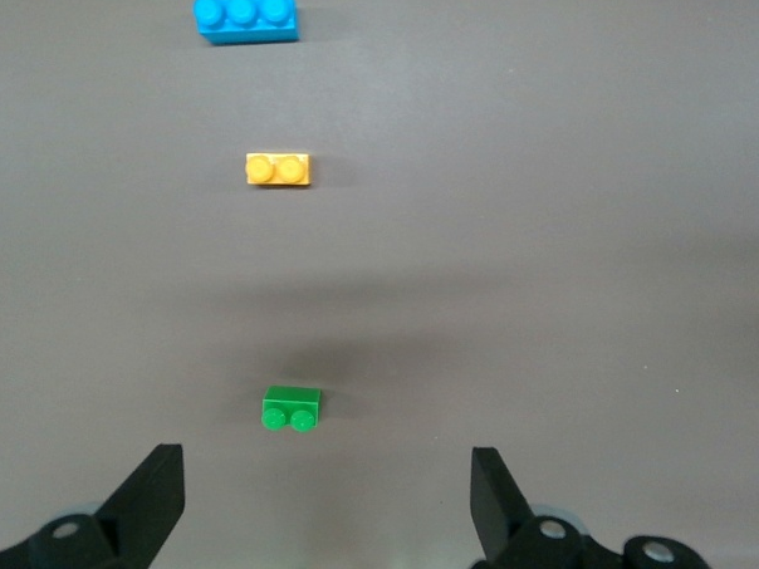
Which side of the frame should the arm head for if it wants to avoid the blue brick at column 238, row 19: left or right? Right.
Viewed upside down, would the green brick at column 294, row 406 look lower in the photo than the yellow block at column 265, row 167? No.
